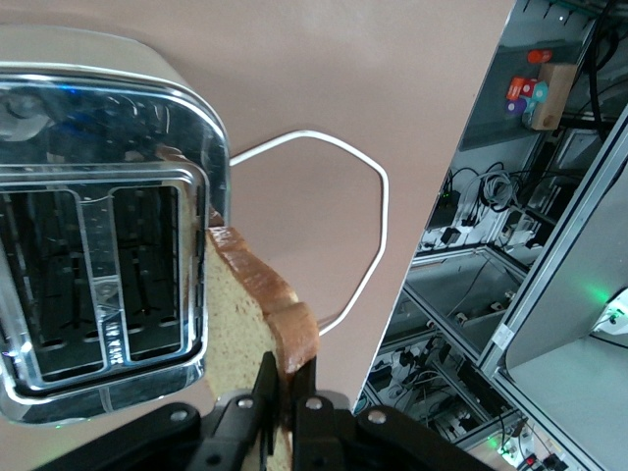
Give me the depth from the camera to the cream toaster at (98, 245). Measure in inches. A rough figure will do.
around 9in
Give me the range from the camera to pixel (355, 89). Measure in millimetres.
around 451mm
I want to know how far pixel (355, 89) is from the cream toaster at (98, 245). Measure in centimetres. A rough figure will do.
around 34cm
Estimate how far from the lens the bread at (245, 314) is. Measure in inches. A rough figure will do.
around 6in
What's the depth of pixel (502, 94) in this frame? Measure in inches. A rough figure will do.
around 60in
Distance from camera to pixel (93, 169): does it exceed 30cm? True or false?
false
